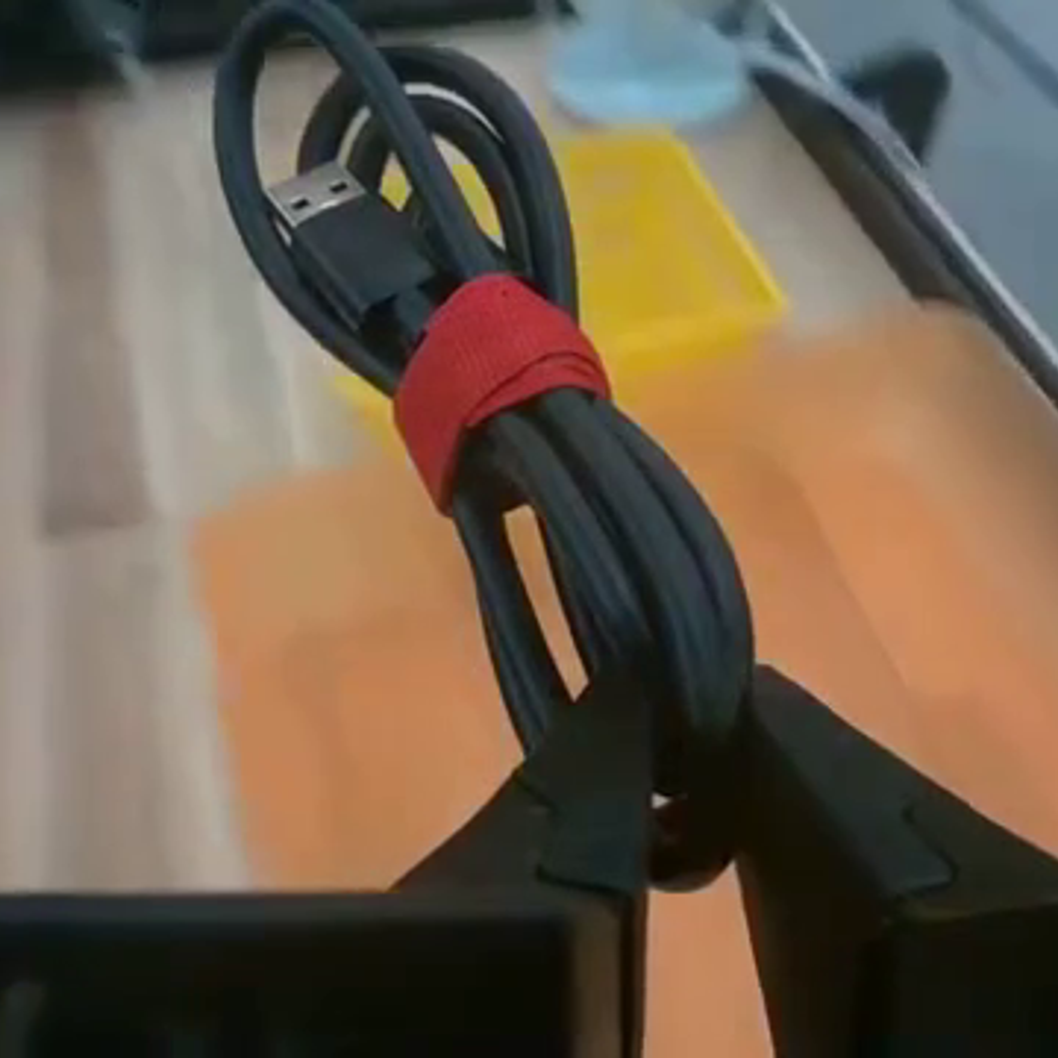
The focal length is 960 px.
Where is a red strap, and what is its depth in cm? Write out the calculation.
Location: (498, 374)
Endpoints: (400, 436), (570, 315)
Span in the image = √((570 − 400)² + (436 − 315)²) = 209 px
Actual span ≈ 2.7 cm
Distance = focal length × actual span / span in the image = 960 × 2.7 / 209 = 12.4 cm
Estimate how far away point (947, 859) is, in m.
0.063
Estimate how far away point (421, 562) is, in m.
0.328
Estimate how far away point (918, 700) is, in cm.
30.9
